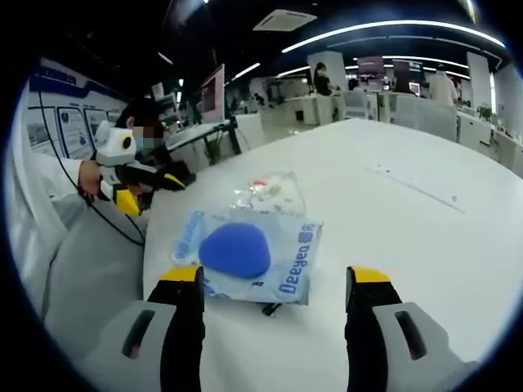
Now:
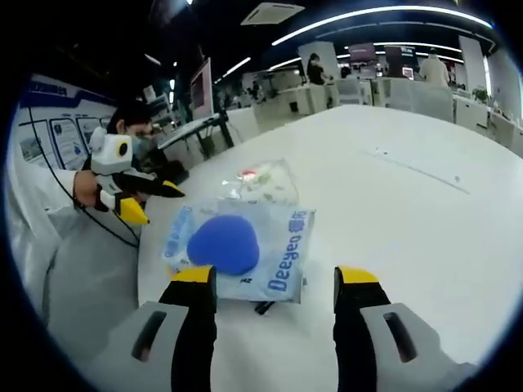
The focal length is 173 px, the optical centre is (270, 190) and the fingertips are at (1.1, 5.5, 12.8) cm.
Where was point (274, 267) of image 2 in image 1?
[284, 273]
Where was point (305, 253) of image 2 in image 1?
[312, 262]
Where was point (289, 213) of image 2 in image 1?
[299, 225]
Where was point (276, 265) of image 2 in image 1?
[287, 271]
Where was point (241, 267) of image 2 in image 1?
[253, 271]
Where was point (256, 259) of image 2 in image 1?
[267, 265]
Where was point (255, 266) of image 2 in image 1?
[266, 271]
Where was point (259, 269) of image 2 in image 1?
[270, 273]
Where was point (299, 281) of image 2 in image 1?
[307, 286]
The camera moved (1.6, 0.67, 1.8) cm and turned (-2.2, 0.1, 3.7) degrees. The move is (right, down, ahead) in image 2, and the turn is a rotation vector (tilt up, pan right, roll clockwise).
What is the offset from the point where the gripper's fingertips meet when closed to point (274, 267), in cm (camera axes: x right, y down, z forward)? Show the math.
In image 1: (284, 273)
Lens distortion: too large to triangulate
Depth by eye: about 14.6 cm
Right of the camera: about 0.3 cm
Down from the camera: about 7.0 cm
Offset = (right, down, depth) - fingertips = (0.3, 7.0, 14.6) - (1.1, 5.5, 12.8) = (-0.8, 1.5, 1.8) cm
Between the fingers? no
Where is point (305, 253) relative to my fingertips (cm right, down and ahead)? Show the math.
In image 1: (312, 262)
Lens distortion: too large to triangulate
Depth by eye: about 14.4 cm
Right of the camera: about 3.1 cm
Down from the camera: about 5.6 cm
Offset = (right, down, depth) - fingertips = (3.1, 5.6, 14.4) - (1.1, 5.5, 12.8) = (2.0, 0.1, 1.6) cm
Between the fingers? no
